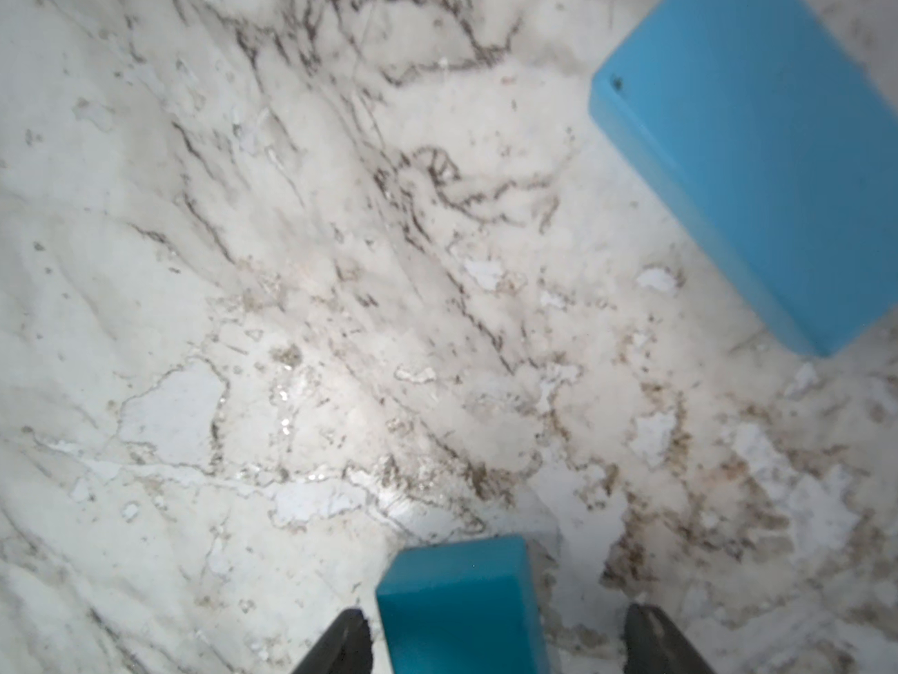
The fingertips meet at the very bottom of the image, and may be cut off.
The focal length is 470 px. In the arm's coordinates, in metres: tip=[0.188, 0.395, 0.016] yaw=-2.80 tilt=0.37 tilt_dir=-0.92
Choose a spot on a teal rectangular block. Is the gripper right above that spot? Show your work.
Teal rectangular block: pixel (467, 666)
Where the gripper would land: (490, 639)
Offset right in the image ~ -0.004 m
Offset up in the image ~ -0.002 m
Image right, in the arm's axes = (cos(yaw), sin(yaw)) = (cos(-2.80), sin(-2.80)) = (-0.942, -0.335)
Image up, in the arm's axes = (-sin(yaw), cos(yaw)) = (0.335, -0.942)
Move = offset right * image right + offset up * image up = -0.004 * (-0.942, -0.335) + (-0.002) * (0.335, -0.942) = (0.003, 0.003) m
Goal = tip + move = (0.188, 0.395) + (0.003, 0.003) = (0.191, 0.398) m
Distance to move = sqrt(0.003**2 + 0.003**2) = 0.004 m
Lined up (within 0.02 m)? 0.004 < 0.02, so yes
